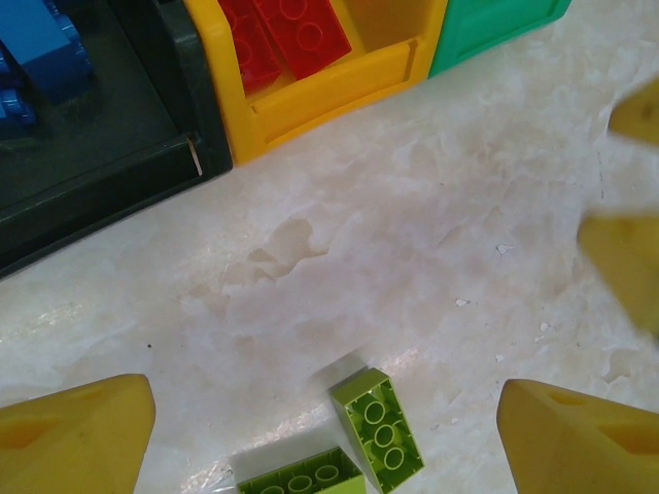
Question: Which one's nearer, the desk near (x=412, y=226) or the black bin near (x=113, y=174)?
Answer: The black bin.

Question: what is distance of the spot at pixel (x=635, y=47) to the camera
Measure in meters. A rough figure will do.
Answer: 0.34 meters.

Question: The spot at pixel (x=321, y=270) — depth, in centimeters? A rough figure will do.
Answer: 24 centimeters.

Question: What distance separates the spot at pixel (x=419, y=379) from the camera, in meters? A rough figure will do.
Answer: 0.26 meters.

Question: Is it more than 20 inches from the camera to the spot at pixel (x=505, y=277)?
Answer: No.

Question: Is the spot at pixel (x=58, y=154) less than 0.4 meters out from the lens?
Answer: Yes.

